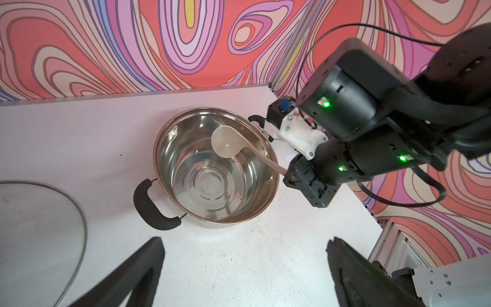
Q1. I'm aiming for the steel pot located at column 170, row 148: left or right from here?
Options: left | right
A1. left

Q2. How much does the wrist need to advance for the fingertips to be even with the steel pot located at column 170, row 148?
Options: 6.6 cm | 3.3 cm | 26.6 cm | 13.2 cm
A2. 26.6 cm

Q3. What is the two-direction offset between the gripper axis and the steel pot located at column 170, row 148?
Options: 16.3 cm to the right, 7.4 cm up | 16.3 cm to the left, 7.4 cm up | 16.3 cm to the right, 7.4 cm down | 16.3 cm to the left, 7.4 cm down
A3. 16.3 cm to the left, 7.4 cm down

